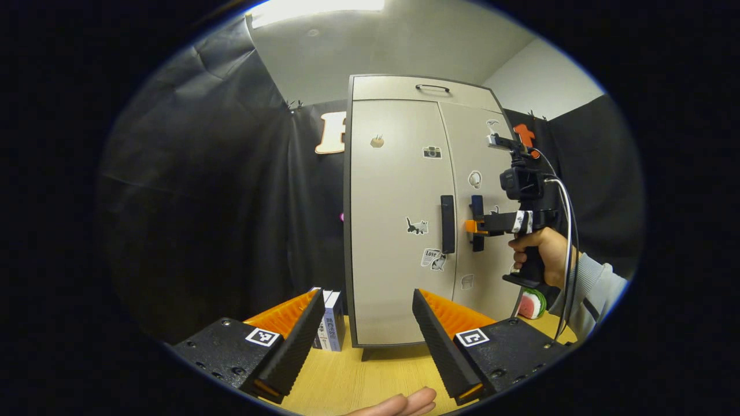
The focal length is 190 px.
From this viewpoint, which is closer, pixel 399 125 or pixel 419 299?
pixel 419 299

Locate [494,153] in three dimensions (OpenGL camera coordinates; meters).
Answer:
(0.359, 0.185, -0.422)

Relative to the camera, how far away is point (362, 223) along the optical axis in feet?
1.357

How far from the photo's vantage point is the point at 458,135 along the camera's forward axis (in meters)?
0.428

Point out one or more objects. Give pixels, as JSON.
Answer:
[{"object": "desk", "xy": [358, 378]}]

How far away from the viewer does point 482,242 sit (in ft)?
1.255

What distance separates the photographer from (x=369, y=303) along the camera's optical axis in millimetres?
403

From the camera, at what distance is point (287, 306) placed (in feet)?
0.348

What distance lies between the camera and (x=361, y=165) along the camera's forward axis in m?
0.425

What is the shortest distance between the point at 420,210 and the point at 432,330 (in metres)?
0.349

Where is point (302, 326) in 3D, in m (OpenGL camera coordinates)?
(-0.040, -0.079, -0.085)

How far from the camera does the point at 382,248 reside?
410mm

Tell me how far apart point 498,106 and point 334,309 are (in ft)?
3.154

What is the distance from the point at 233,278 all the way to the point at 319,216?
53.0 centimetres

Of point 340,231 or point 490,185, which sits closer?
point 490,185

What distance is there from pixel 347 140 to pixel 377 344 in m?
0.639

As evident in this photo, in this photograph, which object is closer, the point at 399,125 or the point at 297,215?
the point at 399,125

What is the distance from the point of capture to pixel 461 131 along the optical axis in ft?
1.406
